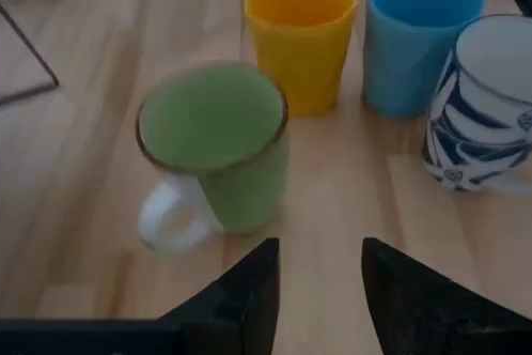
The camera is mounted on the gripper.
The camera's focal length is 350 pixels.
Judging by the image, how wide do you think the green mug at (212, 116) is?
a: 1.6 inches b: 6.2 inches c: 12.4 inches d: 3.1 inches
d: 3.1 inches
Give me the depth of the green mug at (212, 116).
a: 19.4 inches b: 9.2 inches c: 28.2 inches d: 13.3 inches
b: 9.2 inches
